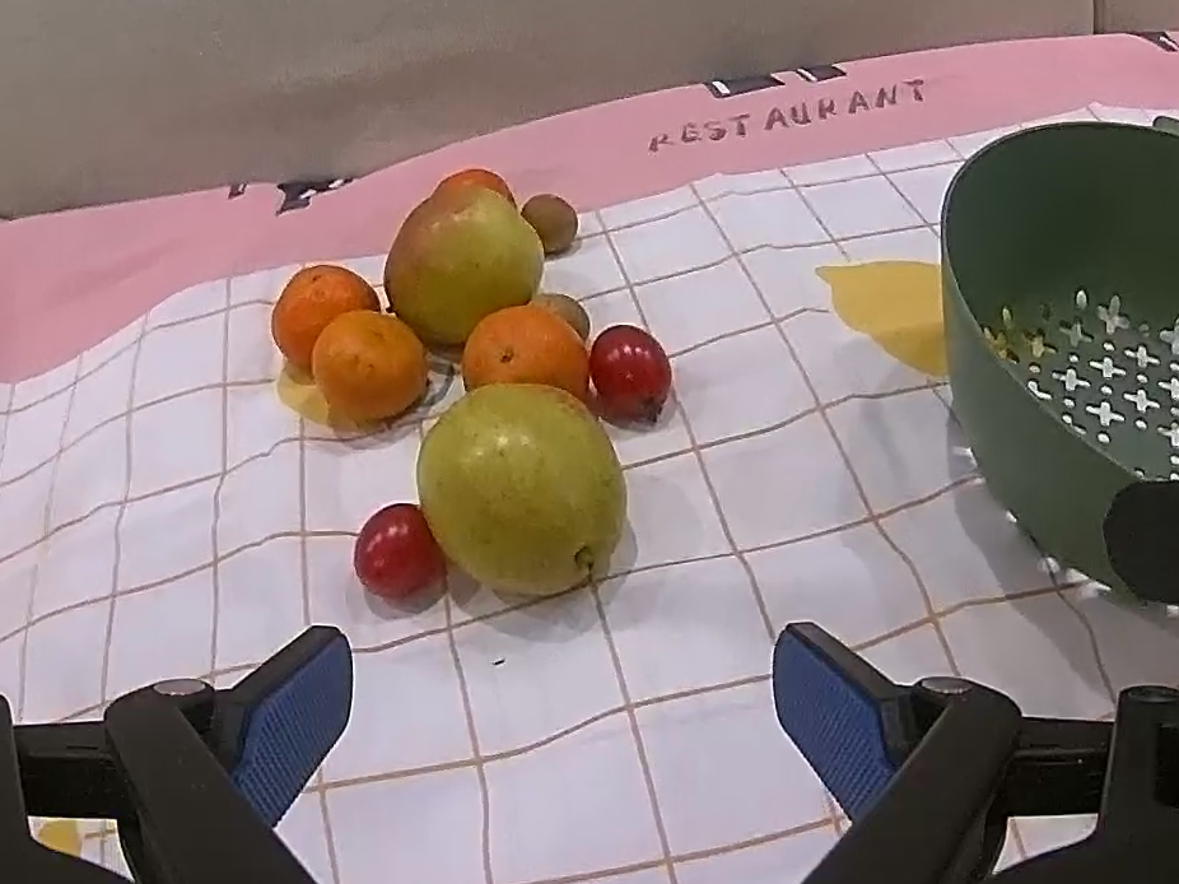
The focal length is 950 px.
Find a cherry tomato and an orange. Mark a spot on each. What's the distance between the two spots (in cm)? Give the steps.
Cherry tomato: at (630, 367), depth ~ 34.8 cm
Orange: at (318, 293), depth ~ 38.9 cm
Gap in the image plane ~ 13.2 cm
Depth gap = 38.9 - 34.8 = 4.1 cm
Total distance = sqrt(gap in the image plane**2 + depth gap**2) = sqrt(13.2**2 + 4.1**2) = 13.8 cm
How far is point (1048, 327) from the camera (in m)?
0.355
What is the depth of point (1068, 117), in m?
0.463
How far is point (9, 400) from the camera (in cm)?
45.2
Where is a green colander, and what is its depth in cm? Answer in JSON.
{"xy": [1154, 310], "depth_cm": 34.7}
